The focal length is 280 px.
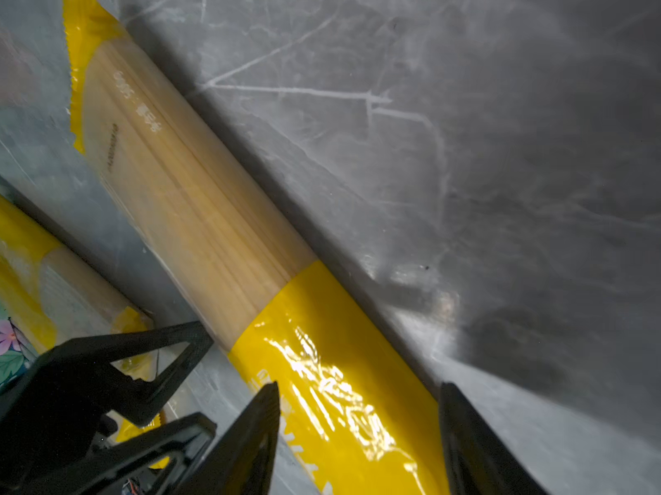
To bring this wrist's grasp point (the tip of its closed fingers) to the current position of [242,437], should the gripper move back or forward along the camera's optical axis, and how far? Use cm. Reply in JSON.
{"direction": "back", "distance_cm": 2.5}

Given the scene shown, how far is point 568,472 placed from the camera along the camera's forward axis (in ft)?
0.307

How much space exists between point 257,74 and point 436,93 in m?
0.075

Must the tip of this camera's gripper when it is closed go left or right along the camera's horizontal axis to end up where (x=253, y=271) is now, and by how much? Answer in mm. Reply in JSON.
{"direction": "left", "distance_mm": 38}

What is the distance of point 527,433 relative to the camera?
0.098m

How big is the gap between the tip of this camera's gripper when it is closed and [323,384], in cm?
1.8

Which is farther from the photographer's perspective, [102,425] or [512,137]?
[102,425]

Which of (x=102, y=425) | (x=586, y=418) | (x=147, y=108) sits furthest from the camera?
(x=102, y=425)

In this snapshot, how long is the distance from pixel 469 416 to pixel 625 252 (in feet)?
0.199

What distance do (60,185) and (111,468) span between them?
9.15 inches

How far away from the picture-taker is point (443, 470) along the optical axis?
0.326ft

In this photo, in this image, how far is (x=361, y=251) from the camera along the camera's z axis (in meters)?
0.113

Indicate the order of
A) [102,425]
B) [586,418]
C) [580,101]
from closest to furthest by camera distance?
1. [580,101]
2. [586,418]
3. [102,425]

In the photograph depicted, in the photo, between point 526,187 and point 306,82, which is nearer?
point 526,187

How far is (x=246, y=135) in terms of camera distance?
0.129 m

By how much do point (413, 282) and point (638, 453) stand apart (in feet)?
0.281

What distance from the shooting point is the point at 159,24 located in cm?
13.8

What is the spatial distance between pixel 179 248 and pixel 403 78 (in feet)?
0.369

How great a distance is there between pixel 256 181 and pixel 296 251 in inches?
1.58

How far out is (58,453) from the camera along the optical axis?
15.8 cm

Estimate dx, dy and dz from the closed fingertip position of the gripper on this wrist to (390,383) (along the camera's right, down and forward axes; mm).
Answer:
(15, 2, 12)

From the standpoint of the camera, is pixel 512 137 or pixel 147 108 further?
pixel 147 108

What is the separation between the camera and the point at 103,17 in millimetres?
134

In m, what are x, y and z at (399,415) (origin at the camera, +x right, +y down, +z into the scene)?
(0.026, 0.059, 0.104)

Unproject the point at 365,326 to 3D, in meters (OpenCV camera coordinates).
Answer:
(0.015, 0.031, 0.114)

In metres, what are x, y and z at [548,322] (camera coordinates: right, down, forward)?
(0.071, 0.023, 0.084)

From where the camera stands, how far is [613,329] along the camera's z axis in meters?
0.075
